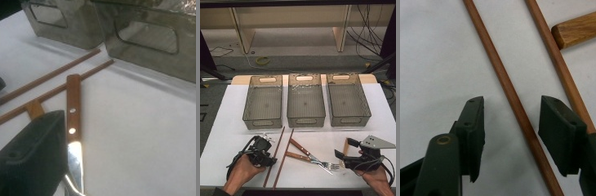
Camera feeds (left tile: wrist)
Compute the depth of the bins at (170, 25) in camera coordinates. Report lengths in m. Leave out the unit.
0.219

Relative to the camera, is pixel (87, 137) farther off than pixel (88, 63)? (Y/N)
N

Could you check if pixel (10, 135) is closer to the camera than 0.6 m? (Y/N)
Y

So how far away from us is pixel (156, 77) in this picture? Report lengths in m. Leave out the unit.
0.272

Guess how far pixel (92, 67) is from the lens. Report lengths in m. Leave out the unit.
0.325

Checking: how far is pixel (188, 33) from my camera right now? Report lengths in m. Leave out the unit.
0.210

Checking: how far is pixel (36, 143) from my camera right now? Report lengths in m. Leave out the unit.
0.074

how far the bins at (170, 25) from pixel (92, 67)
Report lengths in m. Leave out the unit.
0.131

